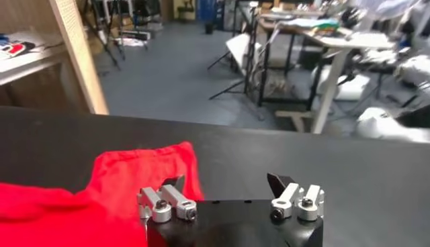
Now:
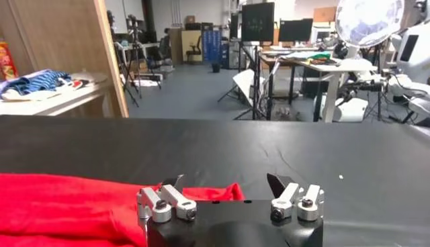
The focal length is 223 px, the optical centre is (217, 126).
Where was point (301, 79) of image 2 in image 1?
[300, 48]
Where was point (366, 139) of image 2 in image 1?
[397, 173]
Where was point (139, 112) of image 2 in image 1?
[121, 76]
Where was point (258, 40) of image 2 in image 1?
[257, 1]
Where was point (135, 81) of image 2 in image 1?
[118, 39]
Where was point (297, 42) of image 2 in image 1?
[300, 5]
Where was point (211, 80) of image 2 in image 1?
[203, 42]
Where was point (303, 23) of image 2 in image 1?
out of view
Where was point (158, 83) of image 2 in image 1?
[144, 43]
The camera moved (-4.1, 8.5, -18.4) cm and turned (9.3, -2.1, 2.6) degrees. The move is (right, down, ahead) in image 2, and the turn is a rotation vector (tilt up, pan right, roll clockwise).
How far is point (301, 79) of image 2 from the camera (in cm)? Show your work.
Same point in image 1: (300, 48)
Lens distortion: small
Corrected for the turn = (300, 48) rotated by (-9.3, 2.1, -2.6) degrees = (303, 82)
Shift in y = 82 - 79 = 3 px, too small to triangulate
Depth ≈ 384.0 cm
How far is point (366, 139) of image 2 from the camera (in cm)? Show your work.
Same point in image 1: (397, 173)
Lens distortion: small
Corrected for the turn = (397, 173) rotated by (-9.3, 2.1, -2.6) degrees = (423, 205)
Shift in y = 205 - 139 = 66 px
Pixels from centre = 205 - 126 = 79 px
Depth = (focal length * move down - pixels from centre * move ahead) / shift = (223 * 8.5 - 79 * (-18.4)) / 66 = (1895.5 - (-1453.6)) / 66 = 3349.1 / 66 = 50.7 cm
